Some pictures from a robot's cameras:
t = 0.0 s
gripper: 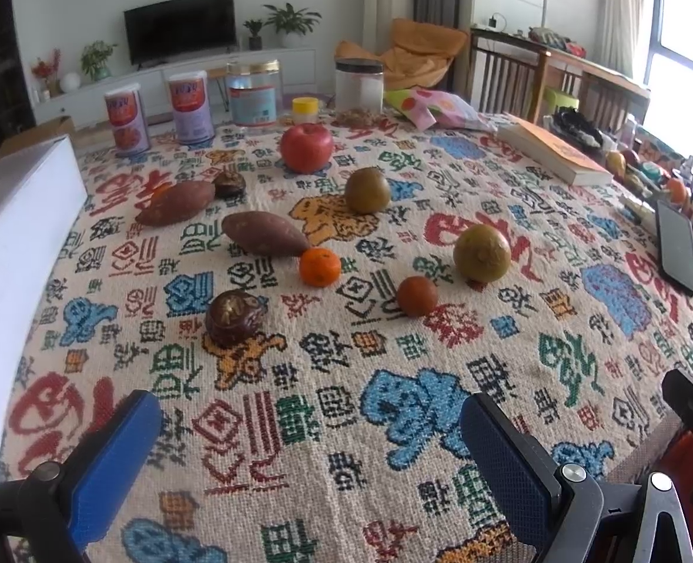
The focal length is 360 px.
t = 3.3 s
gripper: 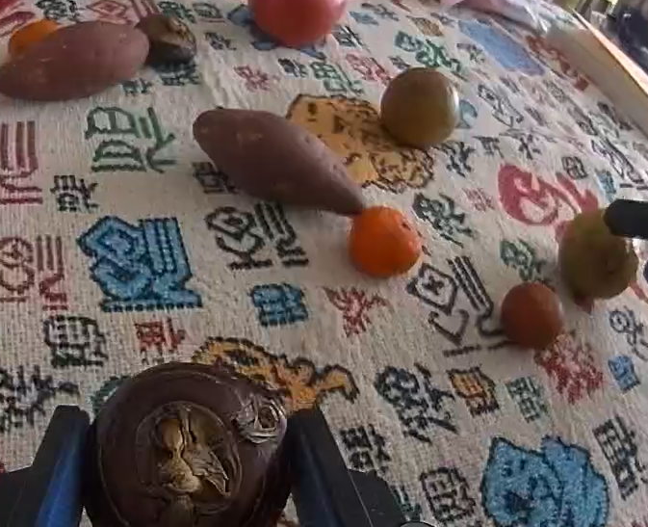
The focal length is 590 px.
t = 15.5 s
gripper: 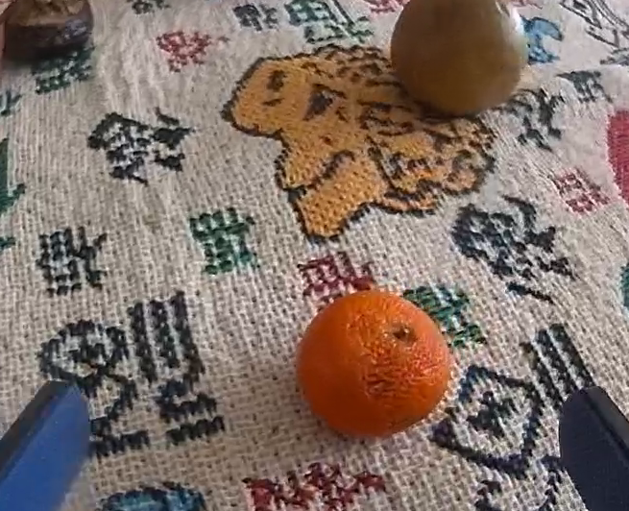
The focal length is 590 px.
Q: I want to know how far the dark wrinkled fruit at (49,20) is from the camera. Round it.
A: about 19 centimeters
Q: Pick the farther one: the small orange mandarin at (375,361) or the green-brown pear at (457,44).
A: the green-brown pear
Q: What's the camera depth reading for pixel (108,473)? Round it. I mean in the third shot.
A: about 12 centimeters
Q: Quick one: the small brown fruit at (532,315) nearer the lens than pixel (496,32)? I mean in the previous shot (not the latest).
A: yes
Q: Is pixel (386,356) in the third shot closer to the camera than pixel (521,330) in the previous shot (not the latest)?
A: yes
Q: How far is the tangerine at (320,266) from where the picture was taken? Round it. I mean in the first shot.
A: about 28 centimeters
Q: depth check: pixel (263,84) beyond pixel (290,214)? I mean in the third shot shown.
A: yes
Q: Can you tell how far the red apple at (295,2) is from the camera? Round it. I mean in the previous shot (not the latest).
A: about 37 centimeters
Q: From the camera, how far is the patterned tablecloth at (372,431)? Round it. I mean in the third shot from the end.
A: about 20 centimeters
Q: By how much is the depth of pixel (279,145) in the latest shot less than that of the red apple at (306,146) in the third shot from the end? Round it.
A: 23 centimeters
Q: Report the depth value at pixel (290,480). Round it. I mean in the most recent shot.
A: about 12 centimeters
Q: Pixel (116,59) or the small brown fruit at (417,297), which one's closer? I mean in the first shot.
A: the small brown fruit at (417,297)
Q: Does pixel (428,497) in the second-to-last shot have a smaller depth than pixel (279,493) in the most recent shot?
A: no
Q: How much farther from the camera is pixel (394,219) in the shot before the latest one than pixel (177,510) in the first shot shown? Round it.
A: 11 centimeters
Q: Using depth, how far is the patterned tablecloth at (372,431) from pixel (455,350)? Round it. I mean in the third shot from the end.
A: about 9 centimeters
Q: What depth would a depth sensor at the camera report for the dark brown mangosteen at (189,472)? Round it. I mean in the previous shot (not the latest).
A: about 9 centimeters
